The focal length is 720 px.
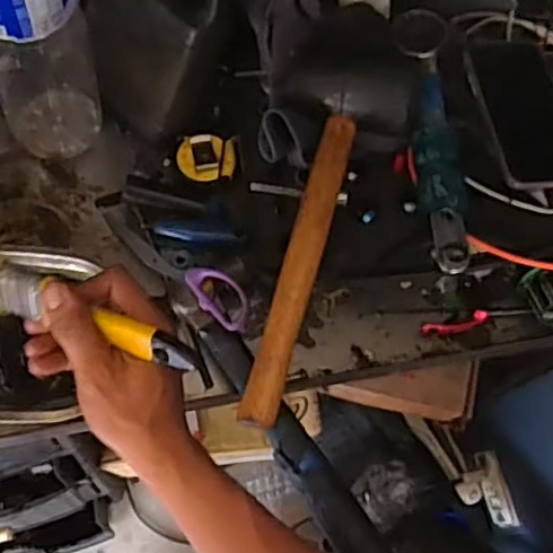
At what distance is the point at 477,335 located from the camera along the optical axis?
667mm

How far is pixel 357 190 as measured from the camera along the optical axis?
2.099 feet

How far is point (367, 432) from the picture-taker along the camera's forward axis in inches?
44.84

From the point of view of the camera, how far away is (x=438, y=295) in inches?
26.85

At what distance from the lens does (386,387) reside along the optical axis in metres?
1.033

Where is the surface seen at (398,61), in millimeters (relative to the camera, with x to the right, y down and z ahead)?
(105, -188, 641)

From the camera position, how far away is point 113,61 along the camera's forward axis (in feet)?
2.104

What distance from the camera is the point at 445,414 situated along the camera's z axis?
40.26 inches

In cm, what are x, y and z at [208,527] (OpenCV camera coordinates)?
(-4.3, 15.4, 43.8)

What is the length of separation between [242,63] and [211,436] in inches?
20.69

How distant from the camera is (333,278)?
635 mm

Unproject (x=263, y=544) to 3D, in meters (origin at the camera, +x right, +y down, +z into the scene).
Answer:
(-0.009, 0.163, 0.437)

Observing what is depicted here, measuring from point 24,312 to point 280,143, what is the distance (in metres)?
0.274

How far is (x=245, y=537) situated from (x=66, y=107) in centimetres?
45.7

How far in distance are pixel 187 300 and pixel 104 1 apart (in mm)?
272

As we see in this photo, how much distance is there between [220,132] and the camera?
0.708 m

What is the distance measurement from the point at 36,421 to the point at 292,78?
0.372 meters
